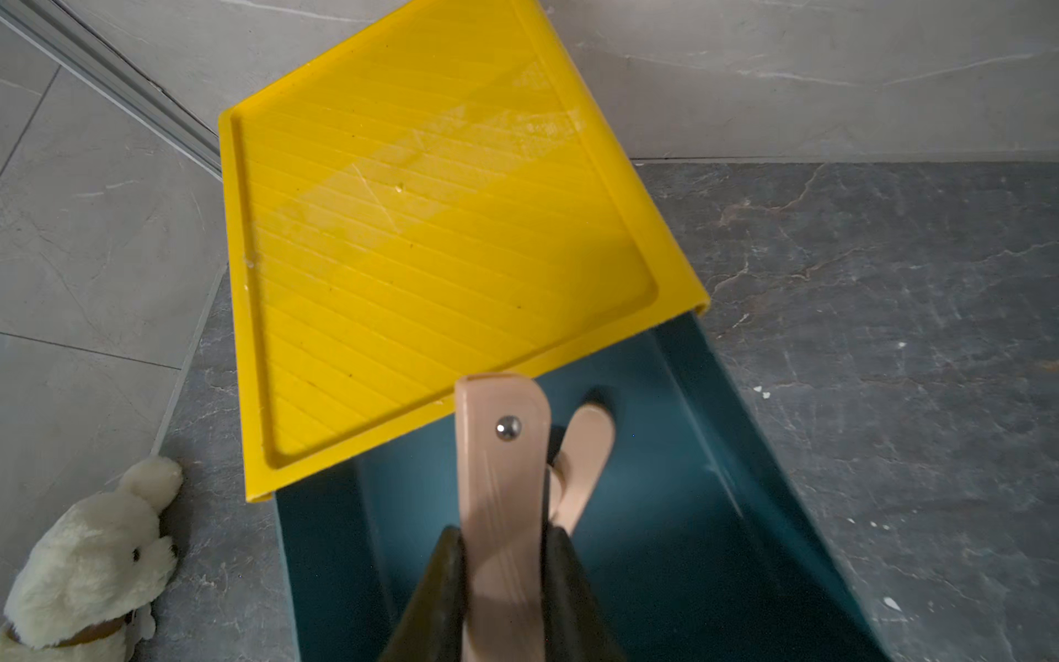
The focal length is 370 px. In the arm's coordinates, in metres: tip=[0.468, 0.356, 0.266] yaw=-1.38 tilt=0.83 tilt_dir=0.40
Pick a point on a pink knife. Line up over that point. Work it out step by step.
Pink knife: pixel (498, 458)
Where the gripper would land: (512, 543)
Error right in the image ≈ 0.001 m
Error up in the image ≈ 0.018 m
Image right, in the arm's axes = (cos(yaw), sin(yaw)) = (cos(-1.38), sin(-1.38)) = (0.190, -0.982)
Image up, in the arm's axes = (-sin(yaw), cos(yaw)) = (0.982, 0.190)
Move = error right × image right + error up × image up = 0.001 × (0.190, -0.982) + 0.018 × (0.982, 0.190) = (0.018, 0.002) m
Goal = tip + move = (0.468, 0.356) + (0.018, 0.002) = (0.486, 0.358) m
Distance to move = √(0.018² + 0.002²) = 0.018 m
Lined up before the move (within 0.02 m)? 0.018 < 0.02, so yes
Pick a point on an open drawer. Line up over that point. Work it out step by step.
Open drawer: pixel (716, 487)
Where the gripper would land: (512, 543)
Error right in the image ≈ 0.073 m
Error up in the image ≈ 0.011 m
Image right, in the arm's axes = (cos(yaw), sin(yaw)) = (cos(-1.38), sin(-1.38)) = (0.190, -0.982)
Image up, in the arm's axes = (-sin(yaw), cos(yaw)) = (0.982, 0.190)
Move = error right × image right + error up × image up = 0.073 × (0.190, -0.982) + 0.011 × (0.982, 0.190) = (0.025, -0.070) m
Goal = tip + move = (0.468, 0.356) + (0.025, -0.070) = (0.493, 0.286) m
Distance to move = √(0.025² + (-0.070)²) = 0.074 m
Lined up before the move (within 0.02 m)? 0.074 ≥ 0.02, so no
